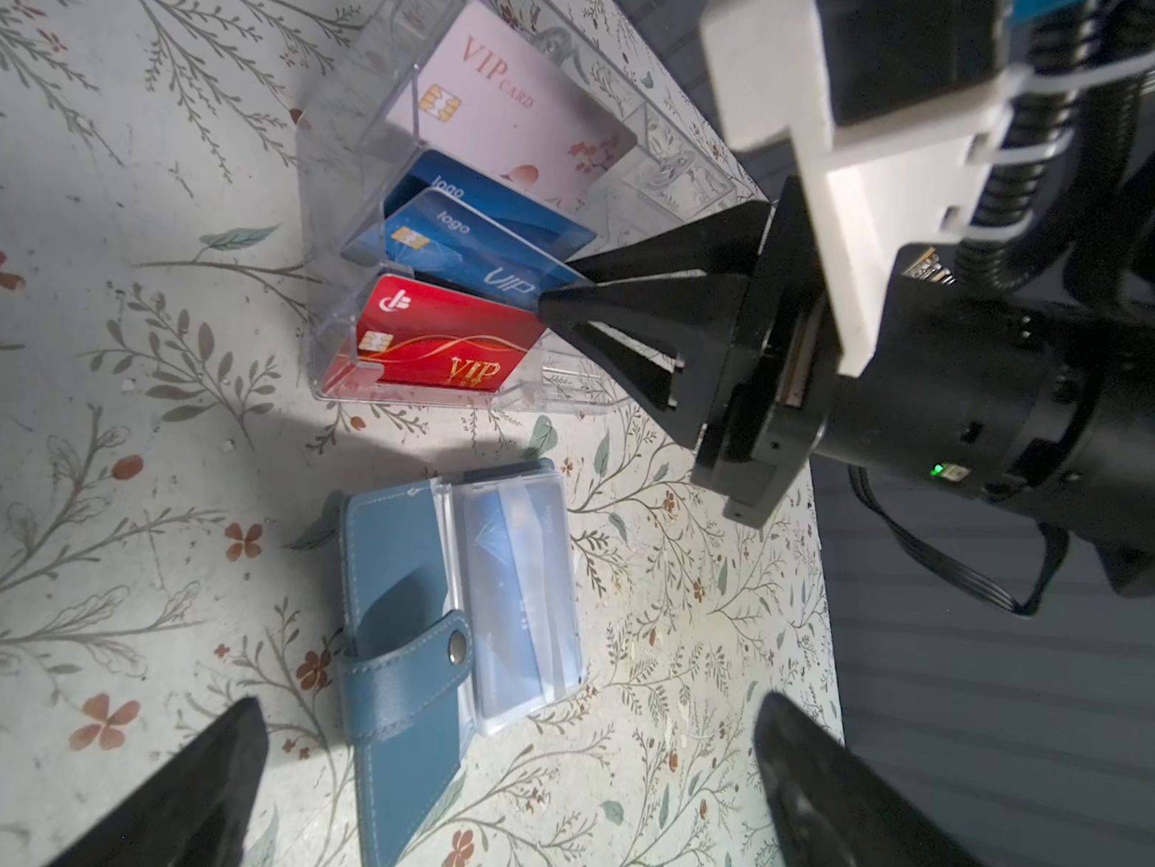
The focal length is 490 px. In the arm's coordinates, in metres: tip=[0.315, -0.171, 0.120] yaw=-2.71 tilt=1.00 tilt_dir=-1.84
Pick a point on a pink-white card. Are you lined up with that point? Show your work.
Pink-white card: at (504, 111)
Where the gripper would land if it went straight down: (359, 682)
Gap right in the picture ≈ 0.022 m
Gap up in the picture ≈ 0.163 m
Picture right, in the arm's axes = (cos(yaw), sin(yaw)) = (cos(-2.71), sin(-2.71)) = (-0.908, -0.418)
Picture up, in the arm's axes = (-sin(yaw), cos(yaw)) = (0.418, -0.908)
Move = gap right × picture right + gap up × picture up = 0.022 × (-0.908, -0.418) + 0.163 × (0.418, -0.908) = (0.048, -0.157) m
Target = tip + move = (0.315, -0.171) + (0.048, -0.157) = (0.363, -0.328) m
Length of the move = √(0.048² + (-0.157)²) = 0.164 m
Lined up (within 0.02 m)? 0.164 ≥ 0.02, so no
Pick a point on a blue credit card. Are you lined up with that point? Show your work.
Blue credit card: at (441, 240)
Where the gripper would land if it went straight down: (359, 682)
Gap right in the picture ≈ 0.016 m
Gap up in the picture ≈ 0.128 m
Picture right, in the arm's axes = (cos(yaw), sin(yaw)) = (cos(-2.71), sin(-2.71)) = (-0.908, -0.418)
Picture up, in the arm's axes = (-sin(yaw), cos(yaw)) = (0.418, -0.908)
Move = gap right × picture right + gap up × picture up = 0.016 × (-0.908, -0.418) + 0.128 × (0.418, -0.908) = (0.039, -0.123) m
Target = tip + move = (0.315, -0.171) + (0.039, -0.123) = (0.354, -0.294) m
Length of the move = √(0.039² + (-0.123)²) = 0.129 m
Lined up (within 0.02 m)? 0.129 ≥ 0.02, so no
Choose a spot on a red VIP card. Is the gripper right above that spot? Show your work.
Red VIP card: at (441, 337)
Where the gripper would land if it went straight down: (359, 682)
Gap right in the picture ≈ 0.035 m
Gap up in the picture ≈ 0.108 m
Picture right, in the arm's axes = (cos(yaw), sin(yaw)) = (cos(-2.71), sin(-2.71)) = (-0.908, -0.418)
Picture up, in the arm's axes = (-sin(yaw), cos(yaw)) = (0.418, -0.908)
Move = gap right × picture right + gap up × picture up = 0.035 × (-0.908, -0.418) + 0.108 × (0.418, -0.908) = (0.013, -0.113) m
Target = tip + move = (0.315, -0.171) + (0.013, -0.113) = (0.328, -0.284) m
Length of the move = √(0.013² + (-0.113)²) = 0.114 m
Lined up (within 0.02 m)? 0.114 ≥ 0.02, so no
